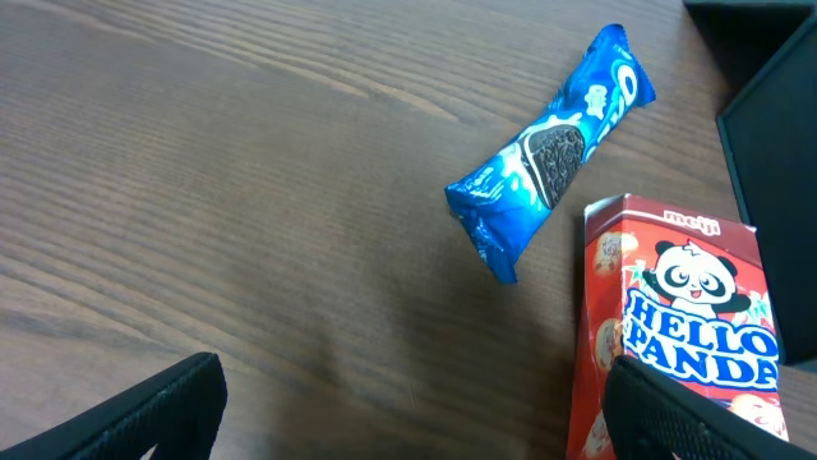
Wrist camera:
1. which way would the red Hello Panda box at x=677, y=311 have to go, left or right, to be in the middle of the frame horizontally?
Left
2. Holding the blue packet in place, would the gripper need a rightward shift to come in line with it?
Yes
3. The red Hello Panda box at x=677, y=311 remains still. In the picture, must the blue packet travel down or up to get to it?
Down
